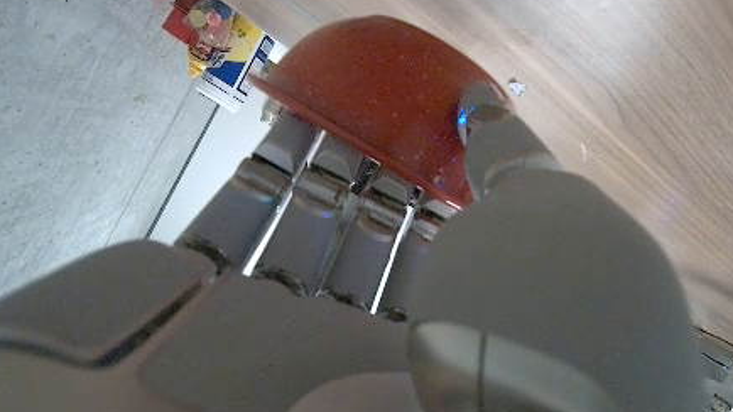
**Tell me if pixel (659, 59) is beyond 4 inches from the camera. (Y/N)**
Y

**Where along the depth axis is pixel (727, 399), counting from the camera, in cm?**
50.0 centimetres

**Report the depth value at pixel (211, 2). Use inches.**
34.6 inches

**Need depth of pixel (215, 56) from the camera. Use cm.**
93.8 centimetres

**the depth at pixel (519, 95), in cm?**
32.3 centimetres

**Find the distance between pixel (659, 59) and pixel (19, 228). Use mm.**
1140 millimetres

